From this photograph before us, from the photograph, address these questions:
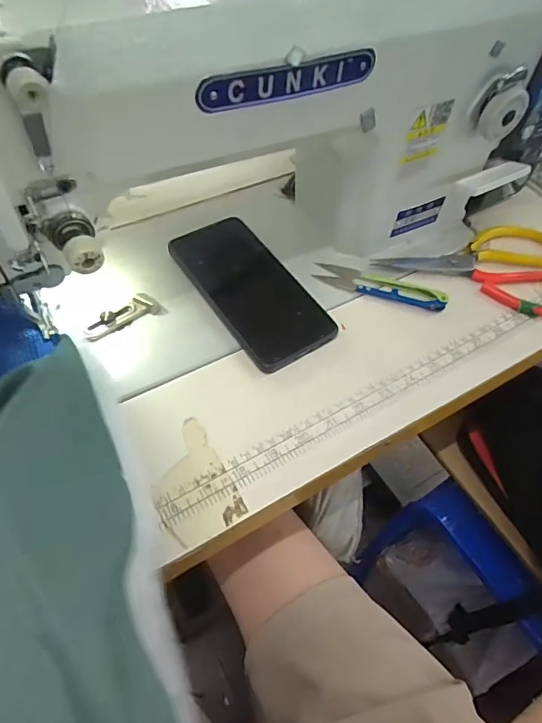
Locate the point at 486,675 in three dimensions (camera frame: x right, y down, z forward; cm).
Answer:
(30.2, 44.0, 68.2)

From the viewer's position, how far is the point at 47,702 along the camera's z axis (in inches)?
7.18

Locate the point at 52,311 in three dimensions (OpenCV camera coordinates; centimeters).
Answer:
(-17.8, -4.1, 39.6)

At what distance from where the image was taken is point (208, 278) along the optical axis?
16.02 inches

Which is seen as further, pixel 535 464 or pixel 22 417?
pixel 535 464

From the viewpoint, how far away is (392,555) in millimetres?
757

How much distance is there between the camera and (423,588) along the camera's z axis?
2.388 feet

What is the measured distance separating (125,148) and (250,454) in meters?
0.209

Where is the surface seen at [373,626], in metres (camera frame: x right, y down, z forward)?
(0.097, 0.251, 0.459)

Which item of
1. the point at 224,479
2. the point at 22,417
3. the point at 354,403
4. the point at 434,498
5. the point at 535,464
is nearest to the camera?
the point at 22,417

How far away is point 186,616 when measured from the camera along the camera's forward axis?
825 mm

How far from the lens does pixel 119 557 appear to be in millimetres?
225

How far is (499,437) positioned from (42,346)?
1.748 feet

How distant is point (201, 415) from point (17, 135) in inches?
8.19

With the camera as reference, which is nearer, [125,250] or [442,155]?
[442,155]

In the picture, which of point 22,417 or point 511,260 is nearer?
point 22,417

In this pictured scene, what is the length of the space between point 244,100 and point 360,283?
199 millimetres

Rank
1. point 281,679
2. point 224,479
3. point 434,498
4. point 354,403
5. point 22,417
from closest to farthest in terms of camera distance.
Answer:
point 22,417 < point 224,479 < point 354,403 < point 281,679 < point 434,498

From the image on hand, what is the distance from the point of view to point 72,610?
198 millimetres

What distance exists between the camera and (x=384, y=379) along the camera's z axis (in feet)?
1.265

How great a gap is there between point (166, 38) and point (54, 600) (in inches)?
10.39

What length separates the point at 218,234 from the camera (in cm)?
42.8

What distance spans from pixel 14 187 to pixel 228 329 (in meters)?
0.183
